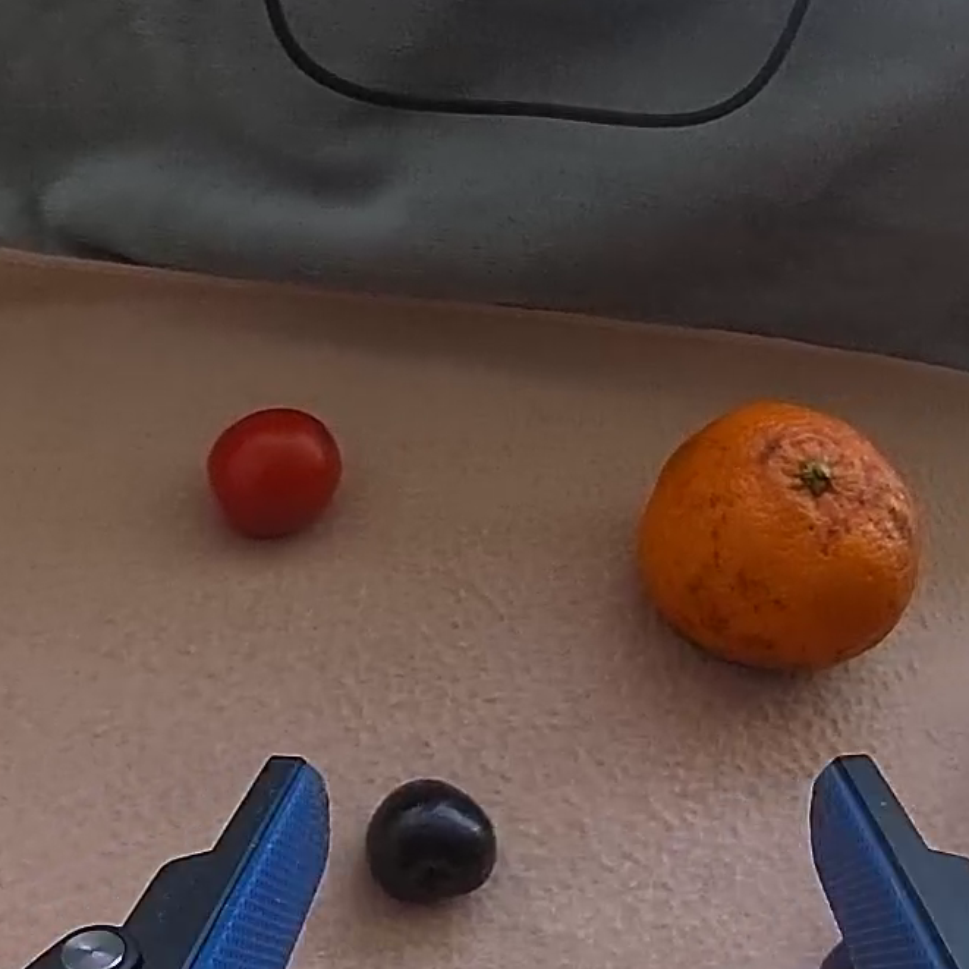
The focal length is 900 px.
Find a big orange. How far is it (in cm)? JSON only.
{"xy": [779, 537], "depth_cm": 20.1}
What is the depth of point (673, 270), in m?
0.287
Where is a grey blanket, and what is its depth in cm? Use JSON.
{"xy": [13, 2], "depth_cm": 19.5}
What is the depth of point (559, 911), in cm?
17.0
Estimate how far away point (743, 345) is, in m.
0.322
